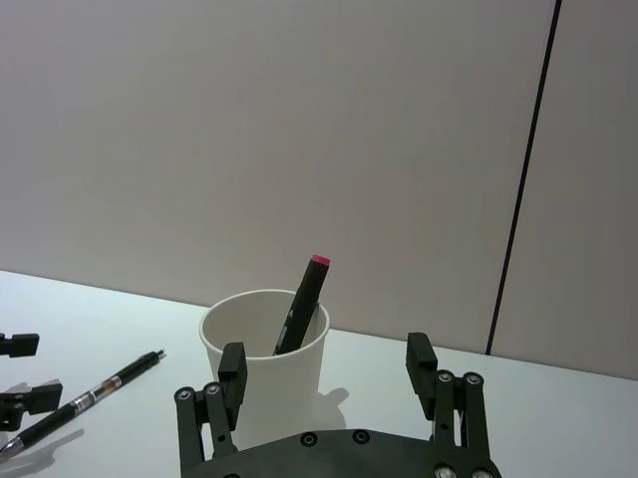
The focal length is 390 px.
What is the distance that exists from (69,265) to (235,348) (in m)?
0.493

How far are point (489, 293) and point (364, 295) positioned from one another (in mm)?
129

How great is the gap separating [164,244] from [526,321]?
16.41 inches

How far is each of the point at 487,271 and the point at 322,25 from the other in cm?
27.9

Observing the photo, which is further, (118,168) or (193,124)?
(118,168)

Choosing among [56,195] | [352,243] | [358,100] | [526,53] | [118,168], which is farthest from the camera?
[56,195]

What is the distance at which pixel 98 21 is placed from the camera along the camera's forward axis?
1.319ft

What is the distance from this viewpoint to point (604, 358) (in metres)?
0.385

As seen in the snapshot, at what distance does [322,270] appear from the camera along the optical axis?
11.15 inches

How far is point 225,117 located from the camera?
1.320 feet

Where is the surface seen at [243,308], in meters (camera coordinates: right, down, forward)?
(-0.056, 0.053, 0.302)

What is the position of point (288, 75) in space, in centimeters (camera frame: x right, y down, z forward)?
(-2.7, -15.6, 37.0)

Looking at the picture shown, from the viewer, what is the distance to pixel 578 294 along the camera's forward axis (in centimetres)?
37.0

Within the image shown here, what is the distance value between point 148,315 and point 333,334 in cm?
22.8

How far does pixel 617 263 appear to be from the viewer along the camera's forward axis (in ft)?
1.146

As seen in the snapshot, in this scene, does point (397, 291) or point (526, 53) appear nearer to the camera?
point (526, 53)

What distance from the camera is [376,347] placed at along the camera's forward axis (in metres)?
0.423

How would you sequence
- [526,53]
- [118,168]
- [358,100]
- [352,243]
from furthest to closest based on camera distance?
[118,168] > [352,243] > [358,100] > [526,53]

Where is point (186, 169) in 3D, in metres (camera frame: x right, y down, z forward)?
(-0.145, -0.078, 0.438)

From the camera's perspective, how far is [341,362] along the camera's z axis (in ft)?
1.319

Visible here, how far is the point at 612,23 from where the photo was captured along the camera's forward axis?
0.289 metres

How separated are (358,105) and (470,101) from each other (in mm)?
97

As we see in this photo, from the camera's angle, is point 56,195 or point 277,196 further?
point 56,195
